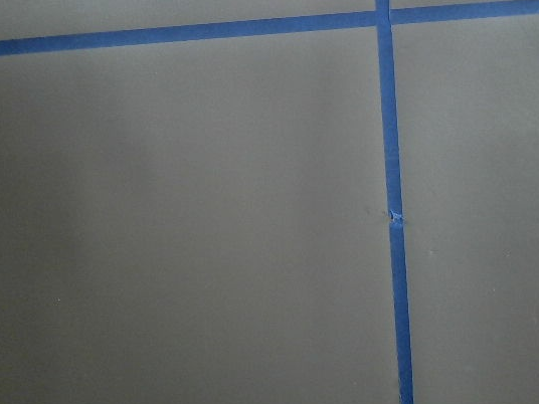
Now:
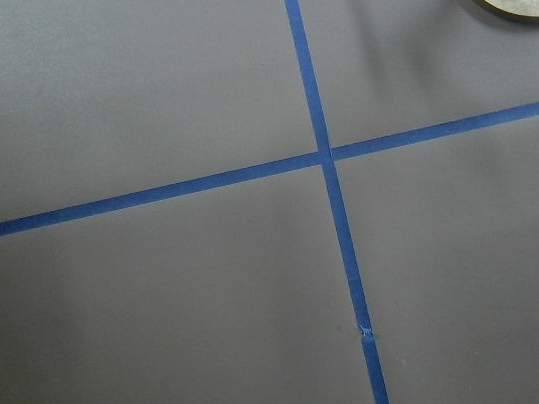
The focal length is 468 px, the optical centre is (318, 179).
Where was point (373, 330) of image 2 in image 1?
[404, 216]
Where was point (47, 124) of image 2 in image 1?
out of view
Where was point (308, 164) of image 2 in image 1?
[362, 23]
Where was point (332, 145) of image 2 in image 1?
[392, 5]
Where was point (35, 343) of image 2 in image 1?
[37, 178]
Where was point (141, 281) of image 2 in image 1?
[159, 128]
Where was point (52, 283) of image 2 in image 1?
[61, 116]
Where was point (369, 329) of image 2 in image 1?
[400, 214]
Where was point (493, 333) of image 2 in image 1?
[529, 237]
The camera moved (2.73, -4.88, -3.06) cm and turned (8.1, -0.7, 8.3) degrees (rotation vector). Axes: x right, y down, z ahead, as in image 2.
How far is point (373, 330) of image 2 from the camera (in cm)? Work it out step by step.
Same point in image 1: (404, 216)
Lens distortion: small
With the camera's turn undone = (404, 216) rotated by (-8.1, 0.7, -8.3) degrees = (421, 270)
Parallax in y = 270 - 330 = -60 px
Pixels from centre = 270 - 179 = 91 px
Depth = (focal length · move down - pixels from centre · move ahead) / parallax = (468 · (-4.88) - 91 · (-3.06)) / (-60) = (-2283.84 - (-278.46)) / (-60) = -2005.38 / (-60) = 33.4 cm
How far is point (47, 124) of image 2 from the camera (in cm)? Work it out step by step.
Same point in image 1: out of view, so can't triangulate
Estimated depth ≈ 34.6 cm
